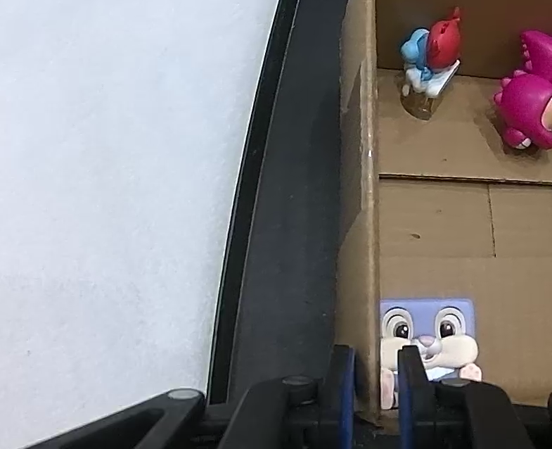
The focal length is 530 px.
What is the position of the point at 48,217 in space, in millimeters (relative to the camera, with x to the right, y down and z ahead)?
(-131, -4, 279)

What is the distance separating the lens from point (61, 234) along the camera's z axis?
0.905 feet

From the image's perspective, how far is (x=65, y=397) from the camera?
24.8 centimetres

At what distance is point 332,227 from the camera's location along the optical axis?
0.27 metres

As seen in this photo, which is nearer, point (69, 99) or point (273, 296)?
point (273, 296)

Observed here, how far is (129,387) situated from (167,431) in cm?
18.1

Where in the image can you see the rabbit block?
(430, 337)

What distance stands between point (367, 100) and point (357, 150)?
17mm

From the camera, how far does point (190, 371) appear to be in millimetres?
249

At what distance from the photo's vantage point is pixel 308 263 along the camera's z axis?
0.862ft

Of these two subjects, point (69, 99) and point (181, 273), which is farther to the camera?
point (69, 99)

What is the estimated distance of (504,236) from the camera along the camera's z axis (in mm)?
251

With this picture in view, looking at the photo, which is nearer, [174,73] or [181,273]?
[181,273]

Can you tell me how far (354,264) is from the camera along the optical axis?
0.558ft

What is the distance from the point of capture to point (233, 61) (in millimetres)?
304

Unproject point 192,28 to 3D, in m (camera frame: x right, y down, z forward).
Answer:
(-0.057, -0.123, 0.314)

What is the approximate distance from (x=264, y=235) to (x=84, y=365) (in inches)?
4.60

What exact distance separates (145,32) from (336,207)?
6.71 inches
